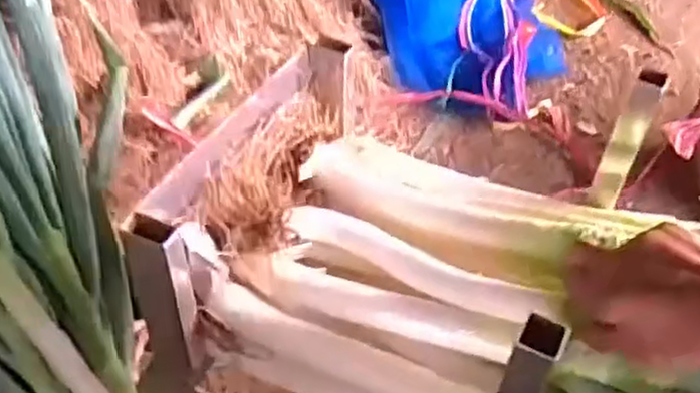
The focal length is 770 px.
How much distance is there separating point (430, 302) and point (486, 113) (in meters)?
0.560

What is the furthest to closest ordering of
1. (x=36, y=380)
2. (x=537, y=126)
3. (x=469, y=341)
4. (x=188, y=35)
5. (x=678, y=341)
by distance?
(x=537, y=126) → (x=188, y=35) → (x=36, y=380) → (x=469, y=341) → (x=678, y=341)

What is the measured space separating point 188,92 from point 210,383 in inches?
15.60

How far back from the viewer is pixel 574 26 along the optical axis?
4.281 feet

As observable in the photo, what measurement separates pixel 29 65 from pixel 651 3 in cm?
105.1

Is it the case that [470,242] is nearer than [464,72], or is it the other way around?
[470,242]

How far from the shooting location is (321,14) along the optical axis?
1138 millimetres

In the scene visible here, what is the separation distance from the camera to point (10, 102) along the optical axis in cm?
80.4

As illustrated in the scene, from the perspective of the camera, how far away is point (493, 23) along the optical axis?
3.877 feet

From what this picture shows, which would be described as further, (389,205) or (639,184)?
(639,184)

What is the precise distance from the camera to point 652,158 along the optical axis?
1027mm

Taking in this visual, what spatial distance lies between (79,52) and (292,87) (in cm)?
32.9

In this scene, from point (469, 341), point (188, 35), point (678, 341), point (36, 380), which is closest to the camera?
point (678, 341)

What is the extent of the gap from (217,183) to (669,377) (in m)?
0.376

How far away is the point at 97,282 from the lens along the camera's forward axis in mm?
781

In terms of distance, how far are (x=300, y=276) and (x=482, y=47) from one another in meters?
0.663

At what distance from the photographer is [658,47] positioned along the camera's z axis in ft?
4.164

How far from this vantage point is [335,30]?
3.793ft

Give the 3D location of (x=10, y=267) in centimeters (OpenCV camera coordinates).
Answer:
(-30.2, 6.3, 71.9)

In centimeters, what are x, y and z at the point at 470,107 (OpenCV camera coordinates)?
(17.9, -13.2, 112.0)

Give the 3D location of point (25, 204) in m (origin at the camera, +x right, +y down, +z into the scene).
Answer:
(-0.311, 0.006, 0.772)

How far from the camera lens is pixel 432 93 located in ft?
3.699

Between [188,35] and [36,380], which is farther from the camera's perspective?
[188,35]
